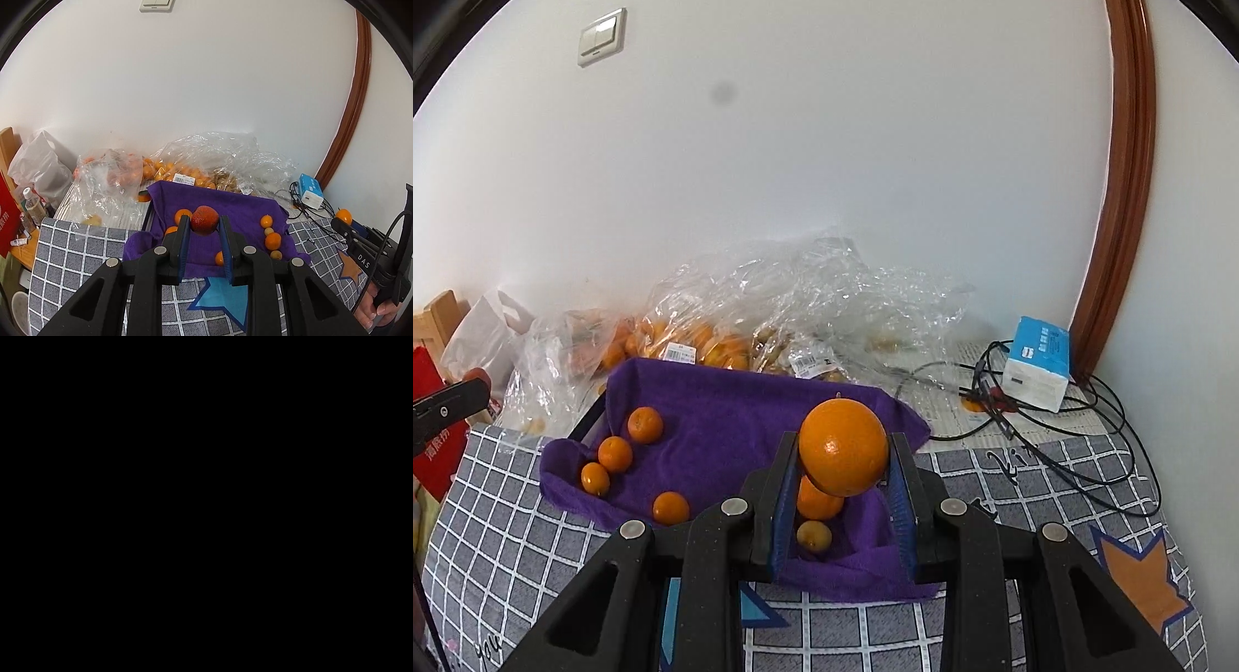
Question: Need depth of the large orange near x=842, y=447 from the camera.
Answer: 3.9 inches.

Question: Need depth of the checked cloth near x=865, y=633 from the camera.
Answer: 6.9 inches.

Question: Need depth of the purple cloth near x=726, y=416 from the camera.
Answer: 14.1 inches.

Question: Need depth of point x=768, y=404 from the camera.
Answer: 14.6 inches.

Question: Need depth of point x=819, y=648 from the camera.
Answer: 6.5 inches.

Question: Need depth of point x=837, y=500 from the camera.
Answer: 9.9 inches.

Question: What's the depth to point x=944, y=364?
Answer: 16.7 inches.

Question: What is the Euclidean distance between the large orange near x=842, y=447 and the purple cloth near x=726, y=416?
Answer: 11.4 inches.

